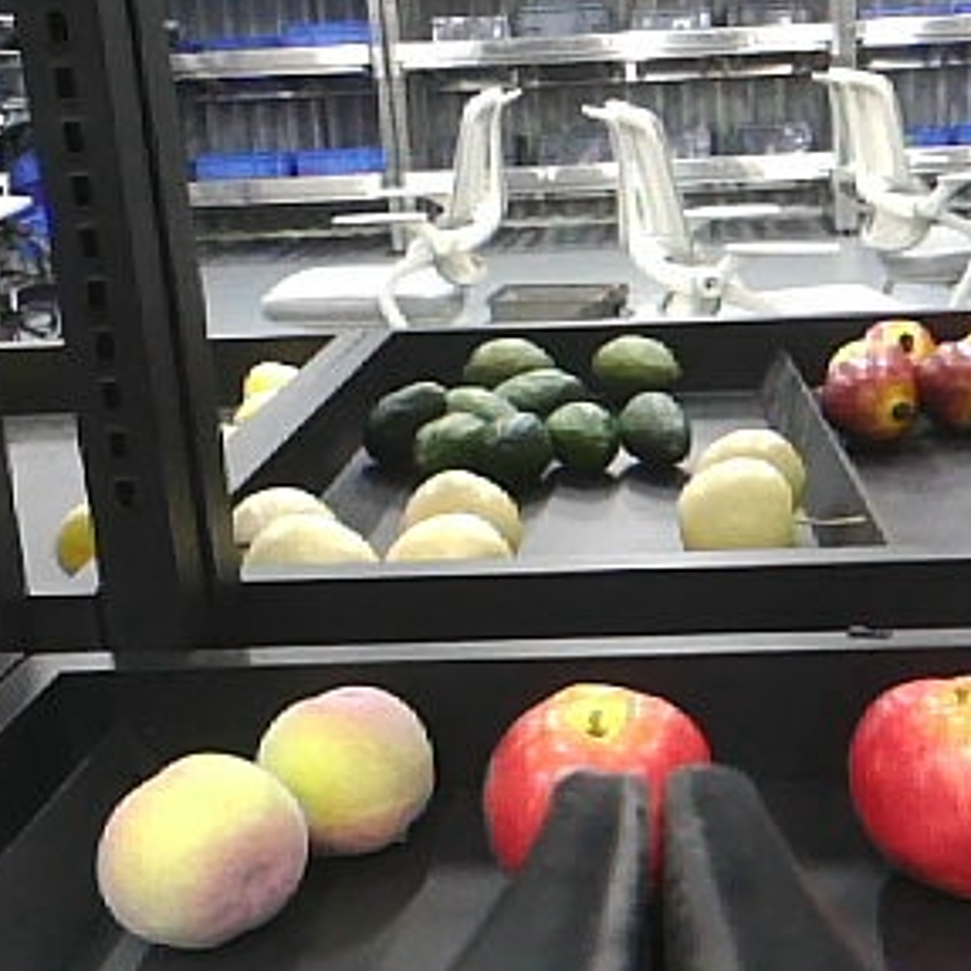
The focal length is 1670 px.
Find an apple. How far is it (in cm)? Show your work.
Position in the image: (969, 762)
Opposite edges: (969, 674), (969, 898)
Apparent size = 898 − 674 = 224 px
True size ≈ 9.3 cm
Distance = focal length × true size / apparent size = 1670 × 9.3 / 224 = 69.3 cm
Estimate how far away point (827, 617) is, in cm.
91.0
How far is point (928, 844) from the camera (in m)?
0.678
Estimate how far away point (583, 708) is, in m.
0.707
